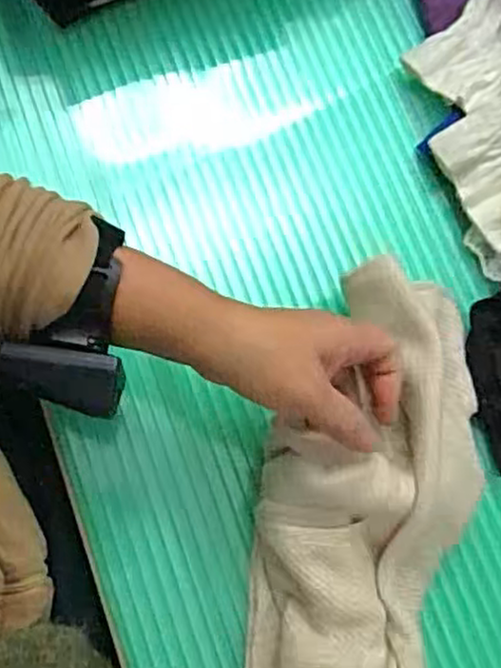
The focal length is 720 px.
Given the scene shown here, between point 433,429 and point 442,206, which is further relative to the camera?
point 442,206

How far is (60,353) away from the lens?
38.5 centimetres

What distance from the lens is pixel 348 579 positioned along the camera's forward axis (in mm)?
436

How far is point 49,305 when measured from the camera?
0.371 metres

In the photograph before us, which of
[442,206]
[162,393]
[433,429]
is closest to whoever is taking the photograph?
[433,429]

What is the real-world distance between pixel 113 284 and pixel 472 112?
1.045 feet

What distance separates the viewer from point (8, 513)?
40.4cm

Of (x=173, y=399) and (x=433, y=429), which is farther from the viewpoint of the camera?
(x=173, y=399)

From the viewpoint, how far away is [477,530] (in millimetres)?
516

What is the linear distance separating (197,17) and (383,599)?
446mm

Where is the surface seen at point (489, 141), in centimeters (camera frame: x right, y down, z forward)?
(16.6, -13.8, 54.0)

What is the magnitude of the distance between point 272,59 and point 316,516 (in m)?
0.357

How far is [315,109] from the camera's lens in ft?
1.918

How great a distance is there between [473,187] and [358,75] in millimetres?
125

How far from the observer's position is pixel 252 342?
1.261 ft

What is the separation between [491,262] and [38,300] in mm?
337

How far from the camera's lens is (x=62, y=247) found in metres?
0.364

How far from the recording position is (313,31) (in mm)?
573

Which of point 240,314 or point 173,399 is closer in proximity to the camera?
point 240,314

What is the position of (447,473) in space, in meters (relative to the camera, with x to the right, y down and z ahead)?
(0.116, 0.084, 0.458)

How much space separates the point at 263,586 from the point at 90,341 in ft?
0.652

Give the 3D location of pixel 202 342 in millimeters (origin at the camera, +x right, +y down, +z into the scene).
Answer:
(-27, 4, 384)

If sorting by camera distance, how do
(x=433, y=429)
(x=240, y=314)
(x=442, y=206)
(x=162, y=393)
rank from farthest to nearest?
1. (x=442, y=206)
2. (x=162, y=393)
3. (x=433, y=429)
4. (x=240, y=314)
